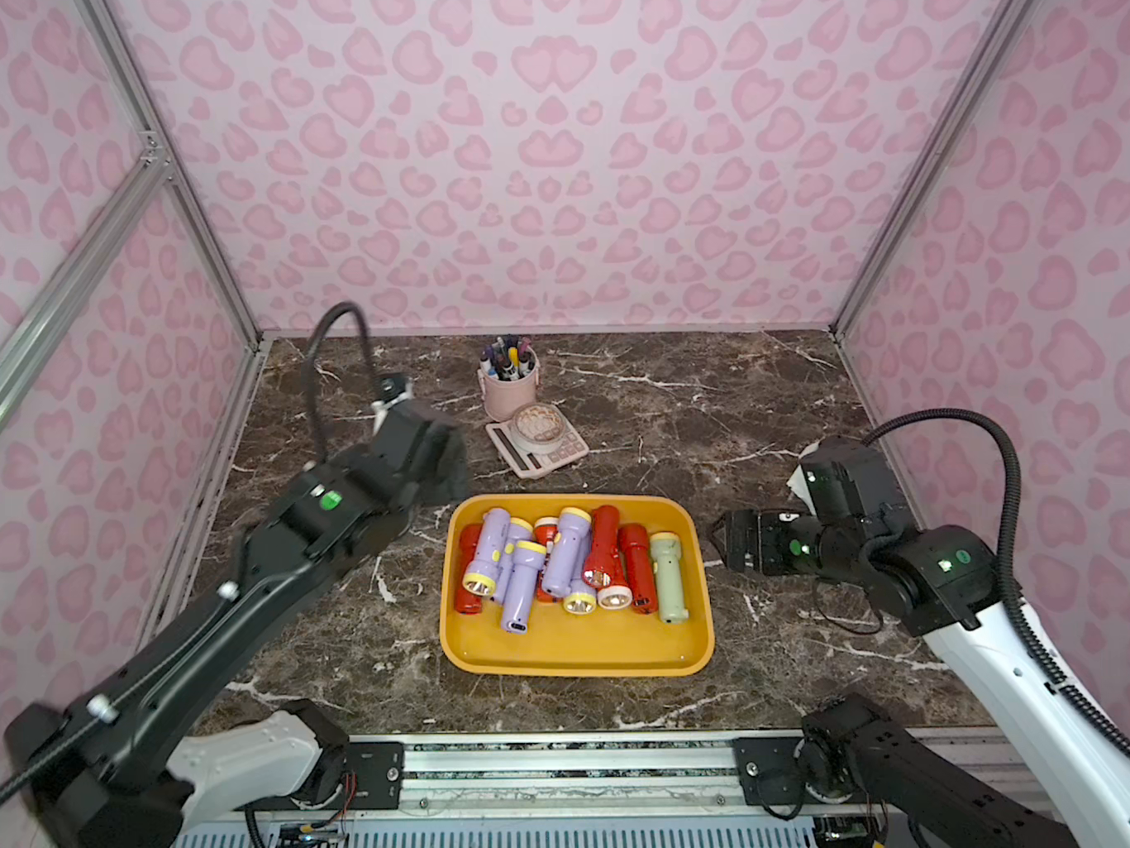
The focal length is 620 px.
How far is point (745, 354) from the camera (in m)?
1.193
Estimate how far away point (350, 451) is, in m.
0.685
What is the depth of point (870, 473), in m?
0.534
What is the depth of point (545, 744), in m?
0.781
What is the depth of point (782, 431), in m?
1.078
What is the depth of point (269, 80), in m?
0.896
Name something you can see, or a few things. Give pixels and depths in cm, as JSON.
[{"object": "pink metal pen bucket", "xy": [506, 402], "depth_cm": 106.6}]
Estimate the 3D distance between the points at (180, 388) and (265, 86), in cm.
50.5
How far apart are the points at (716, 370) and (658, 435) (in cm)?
20.0
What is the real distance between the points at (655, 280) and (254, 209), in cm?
73.2
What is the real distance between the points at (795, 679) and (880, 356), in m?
0.637
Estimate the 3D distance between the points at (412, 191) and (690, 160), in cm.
46.0
